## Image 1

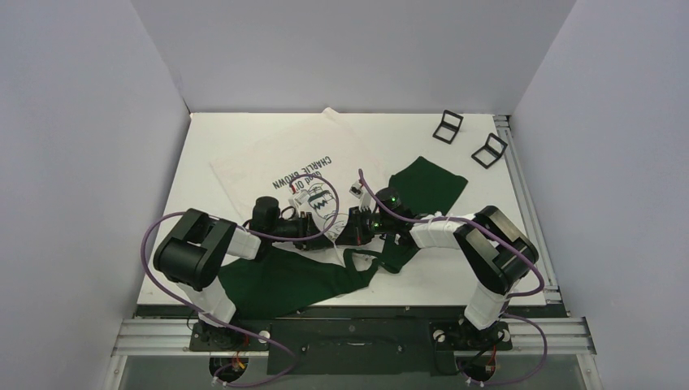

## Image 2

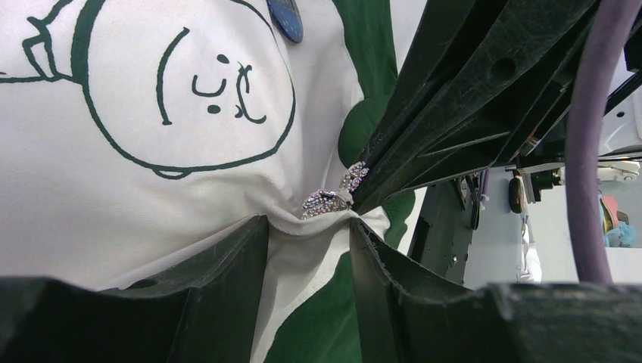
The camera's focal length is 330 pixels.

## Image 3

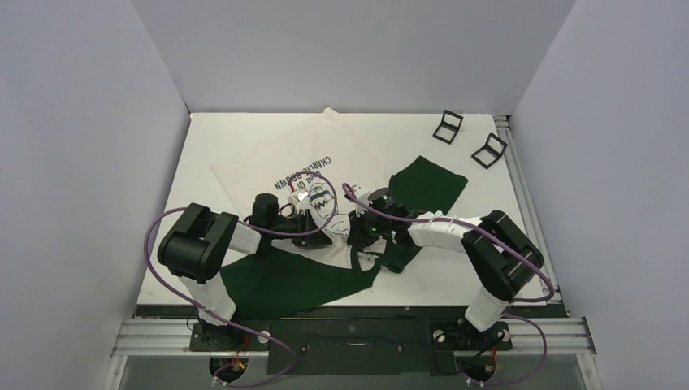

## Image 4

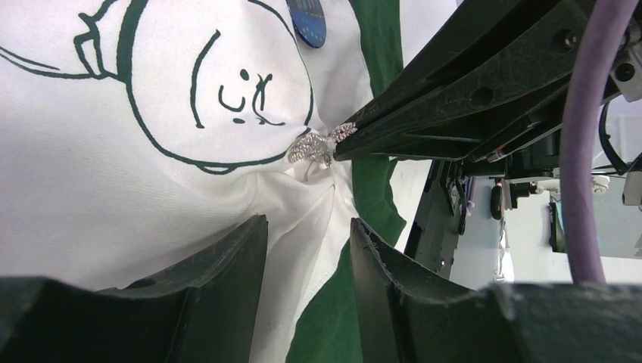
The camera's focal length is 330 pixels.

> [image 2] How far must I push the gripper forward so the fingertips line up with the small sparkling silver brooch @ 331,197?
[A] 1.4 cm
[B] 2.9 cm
[A] 1.4 cm
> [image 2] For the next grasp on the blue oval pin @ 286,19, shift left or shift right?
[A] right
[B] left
[B] left
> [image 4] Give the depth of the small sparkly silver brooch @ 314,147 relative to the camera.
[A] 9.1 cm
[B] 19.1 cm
[B] 19.1 cm
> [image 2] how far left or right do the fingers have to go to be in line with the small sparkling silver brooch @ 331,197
right 1.1 cm
